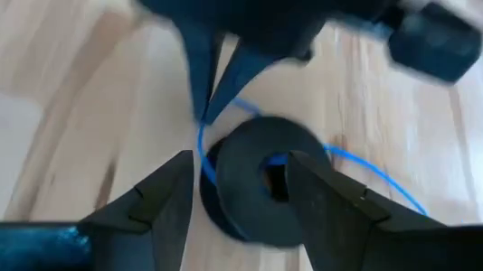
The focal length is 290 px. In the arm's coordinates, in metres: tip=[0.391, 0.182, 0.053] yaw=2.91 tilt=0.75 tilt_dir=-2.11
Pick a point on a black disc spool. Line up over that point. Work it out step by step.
Black disc spool: pixel (246, 203)
Spot straight below the gripper: (210, 183)
Error right in the picture ≈ 0.018 m
Error up in the picture ≈ -0.009 m
Picture right, in the arm's axes = (cos(yaw), sin(yaw)) = (cos(2.91), sin(2.91)) = (-0.973, 0.230)
Picture up, in the arm's axes = (-sin(yaw), cos(yaw)) = (-0.230, -0.973)
Move = error right × picture right + error up × picture up = 0.018 × (-0.973, 0.230) + (-0.009) × (-0.230, -0.973) = (-0.015, 0.013) m
Goal = tip + move = (0.391, 0.182) + (-0.015, 0.013) = (0.376, 0.195) m
Distance to move = √((-0.015)² + 0.013²) = 0.01985 m
Lined up before the move (within 0.02 m)? 0.01985 < 0.02, so yes
